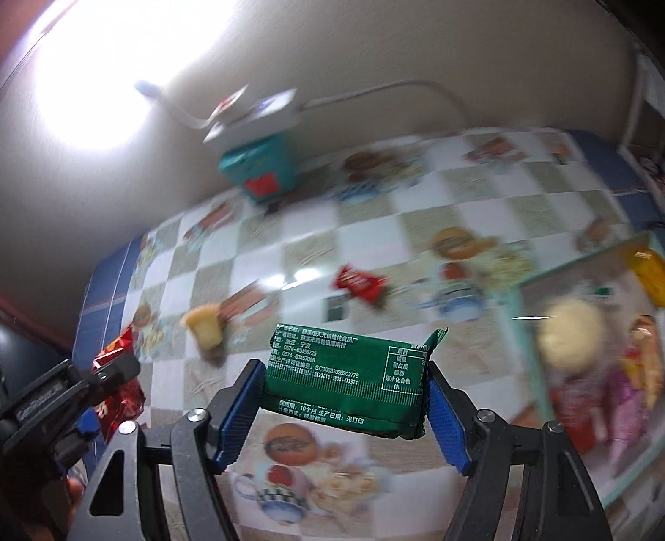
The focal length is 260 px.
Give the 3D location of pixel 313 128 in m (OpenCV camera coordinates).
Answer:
(-0.027, -0.201, 0.329)

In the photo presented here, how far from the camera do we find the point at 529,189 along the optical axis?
0.242 metres

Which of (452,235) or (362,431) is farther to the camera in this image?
(452,235)

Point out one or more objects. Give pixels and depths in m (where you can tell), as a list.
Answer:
- teal box (260, 166): 0.287 m
- yellow snack (205, 330): 0.234 m
- white cable (337, 97)
- small red packet (359, 285): 0.225 m
- pale green tray (524, 299): 0.160 m
- green snack packet (351, 376): 0.097 m

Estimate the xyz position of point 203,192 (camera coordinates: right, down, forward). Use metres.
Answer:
(-0.218, -0.136, 0.391)

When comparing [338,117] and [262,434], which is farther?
[338,117]

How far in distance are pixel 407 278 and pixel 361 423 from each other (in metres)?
0.163

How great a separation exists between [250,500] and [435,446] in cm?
17.4

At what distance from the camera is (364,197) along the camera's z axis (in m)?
0.298

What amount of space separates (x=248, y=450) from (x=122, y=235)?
20.11 inches

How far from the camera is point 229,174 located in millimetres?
292

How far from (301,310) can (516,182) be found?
300 mm

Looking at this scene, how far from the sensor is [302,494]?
0.157 metres

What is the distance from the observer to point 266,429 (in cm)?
19.5

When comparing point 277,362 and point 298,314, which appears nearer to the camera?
point 277,362

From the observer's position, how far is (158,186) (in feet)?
1.182

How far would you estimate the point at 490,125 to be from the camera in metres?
0.316

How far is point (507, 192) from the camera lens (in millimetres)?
249
